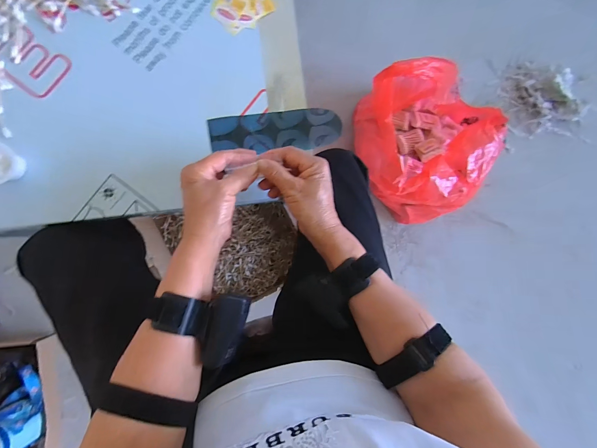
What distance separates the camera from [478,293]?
1.052m

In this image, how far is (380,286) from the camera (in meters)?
0.302

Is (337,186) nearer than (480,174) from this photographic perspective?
Yes

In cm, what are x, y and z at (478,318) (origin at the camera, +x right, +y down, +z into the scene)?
(66.6, 34.8, 106.9)

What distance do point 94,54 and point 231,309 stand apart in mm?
411

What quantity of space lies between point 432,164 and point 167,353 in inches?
25.75

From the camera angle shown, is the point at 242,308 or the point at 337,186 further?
the point at 337,186

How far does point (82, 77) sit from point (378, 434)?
540 millimetres

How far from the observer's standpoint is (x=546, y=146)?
34.58 inches

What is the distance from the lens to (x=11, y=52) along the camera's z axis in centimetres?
39.8

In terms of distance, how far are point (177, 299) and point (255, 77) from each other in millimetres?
326

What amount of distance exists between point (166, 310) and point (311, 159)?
0.220 metres

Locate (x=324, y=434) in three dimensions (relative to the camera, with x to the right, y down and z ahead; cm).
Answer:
(1.7, 13.8, 18.9)

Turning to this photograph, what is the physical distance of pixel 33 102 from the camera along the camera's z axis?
39.9 centimetres

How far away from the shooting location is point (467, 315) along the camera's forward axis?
1.111 metres

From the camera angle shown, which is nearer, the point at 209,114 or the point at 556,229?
the point at 209,114

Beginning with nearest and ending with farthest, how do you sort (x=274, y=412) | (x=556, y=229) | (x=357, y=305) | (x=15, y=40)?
(x=274, y=412) → (x=357, y=305) → (x=15, y=40) → (x=556, y=229)

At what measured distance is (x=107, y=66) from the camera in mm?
409

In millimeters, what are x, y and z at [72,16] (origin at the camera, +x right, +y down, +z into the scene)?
(-318, -291, 405)

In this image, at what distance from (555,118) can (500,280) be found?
0.554 meters

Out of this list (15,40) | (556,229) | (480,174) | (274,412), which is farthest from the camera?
(556,229)

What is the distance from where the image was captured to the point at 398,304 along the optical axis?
0.952 feet

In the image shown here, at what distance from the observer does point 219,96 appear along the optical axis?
419mm
